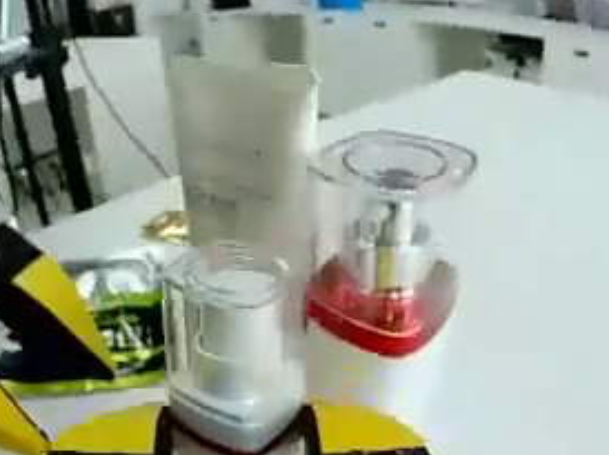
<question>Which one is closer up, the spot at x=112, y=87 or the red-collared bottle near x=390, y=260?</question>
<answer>red-collared bottle near x=390, y=260</answer>
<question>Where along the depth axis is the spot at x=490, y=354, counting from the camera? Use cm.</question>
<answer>27.4</answer>
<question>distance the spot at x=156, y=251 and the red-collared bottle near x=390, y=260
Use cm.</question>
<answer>30.7</answer>
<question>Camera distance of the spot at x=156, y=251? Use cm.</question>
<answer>38.7</answer>
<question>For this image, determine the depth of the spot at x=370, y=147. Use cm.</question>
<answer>12.5</answer>
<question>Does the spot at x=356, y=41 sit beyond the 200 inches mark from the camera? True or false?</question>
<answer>false</answer>
